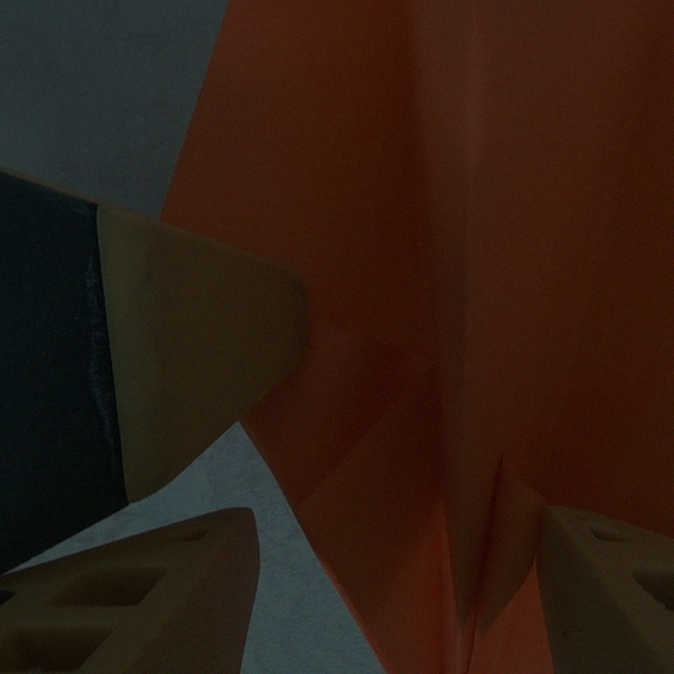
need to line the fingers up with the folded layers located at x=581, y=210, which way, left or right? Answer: right
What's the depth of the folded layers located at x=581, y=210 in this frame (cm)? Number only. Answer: 9.4
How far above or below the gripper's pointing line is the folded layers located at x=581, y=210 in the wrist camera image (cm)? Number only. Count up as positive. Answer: +4.9
